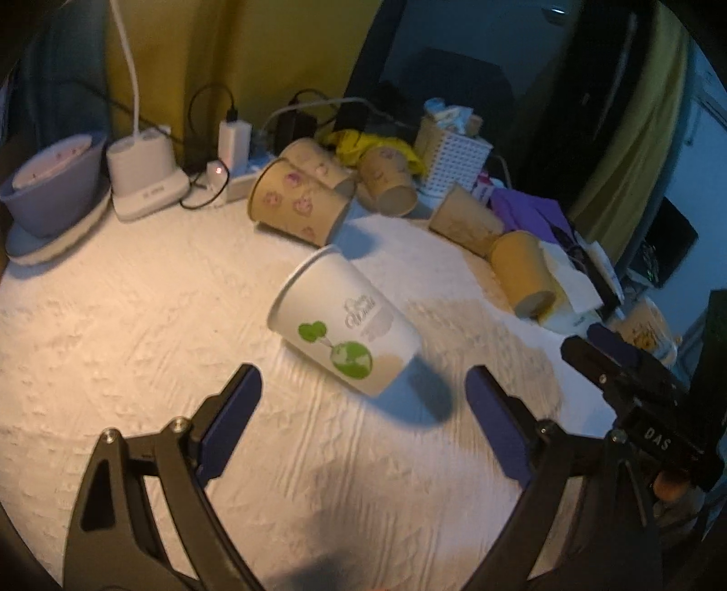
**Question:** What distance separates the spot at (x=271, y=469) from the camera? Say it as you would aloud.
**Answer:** thirteen centimetres

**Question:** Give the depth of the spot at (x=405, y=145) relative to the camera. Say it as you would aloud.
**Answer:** thirty-nine centimetres

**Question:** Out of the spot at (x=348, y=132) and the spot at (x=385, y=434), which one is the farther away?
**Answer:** the spot at (x=348, y=132)

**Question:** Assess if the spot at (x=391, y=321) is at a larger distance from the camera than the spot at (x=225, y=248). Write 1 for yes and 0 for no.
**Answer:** 0

